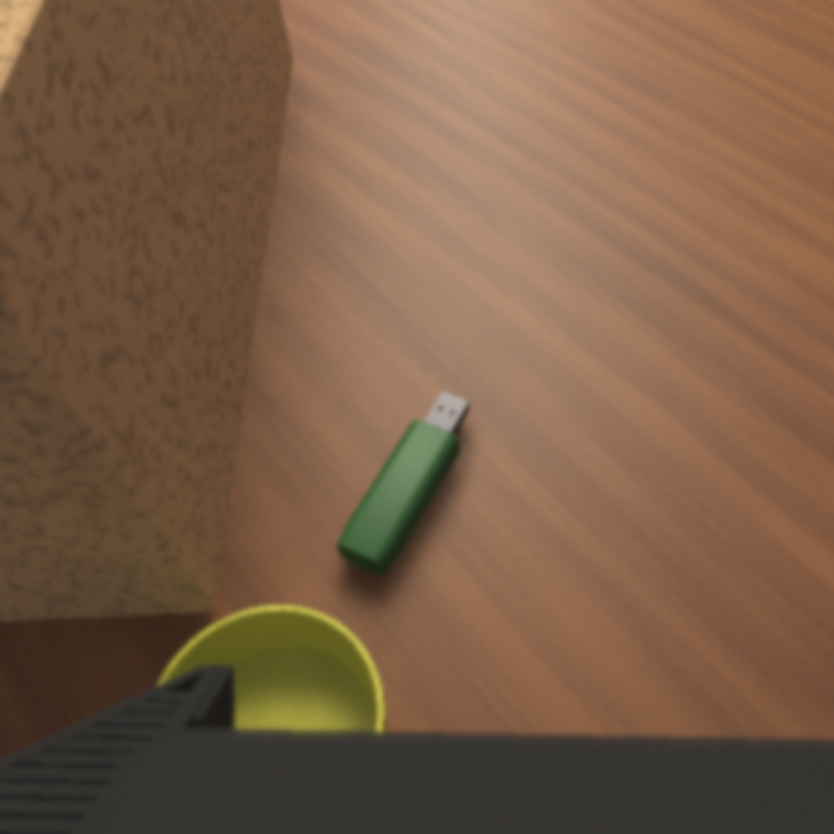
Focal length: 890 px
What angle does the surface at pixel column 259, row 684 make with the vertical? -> 90 degrees
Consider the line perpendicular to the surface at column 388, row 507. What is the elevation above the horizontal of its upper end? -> 89 degrees
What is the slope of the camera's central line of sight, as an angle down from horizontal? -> 54 degrees
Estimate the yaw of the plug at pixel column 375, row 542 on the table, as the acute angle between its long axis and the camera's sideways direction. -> 62 degrees
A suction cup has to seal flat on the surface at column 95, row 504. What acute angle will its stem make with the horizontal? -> 0 degrees
